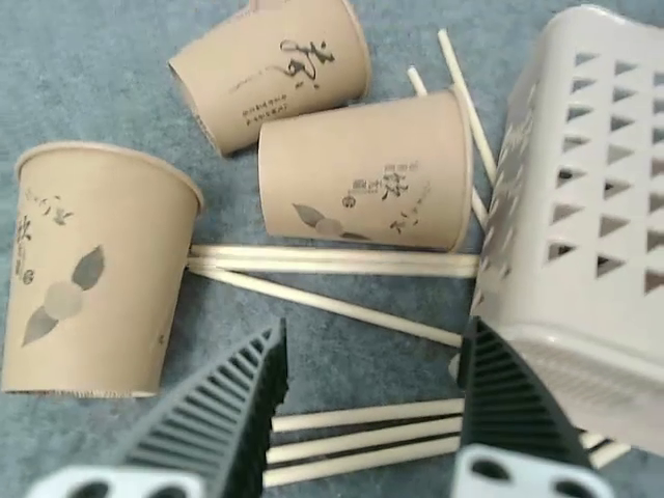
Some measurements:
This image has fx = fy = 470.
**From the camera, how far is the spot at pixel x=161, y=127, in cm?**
About 22.0 cm

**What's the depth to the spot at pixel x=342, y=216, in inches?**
About 7.1 in

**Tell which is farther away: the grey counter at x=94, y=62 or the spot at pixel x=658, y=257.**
The grey counter at x=94, y=62

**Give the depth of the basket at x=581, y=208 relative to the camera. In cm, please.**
About 15.9 cm

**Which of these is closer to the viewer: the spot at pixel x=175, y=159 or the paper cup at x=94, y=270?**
The paper cup at x=94, y=270

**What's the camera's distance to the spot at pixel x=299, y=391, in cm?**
About 18.2 cm

